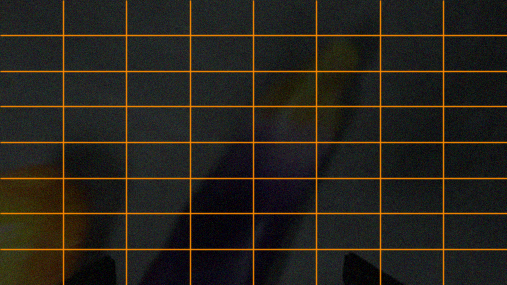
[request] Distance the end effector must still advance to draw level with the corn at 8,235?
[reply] 1.3 in
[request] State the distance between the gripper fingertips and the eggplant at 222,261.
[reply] 0.4 in
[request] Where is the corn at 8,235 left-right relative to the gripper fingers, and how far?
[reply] 3.4 in to the left
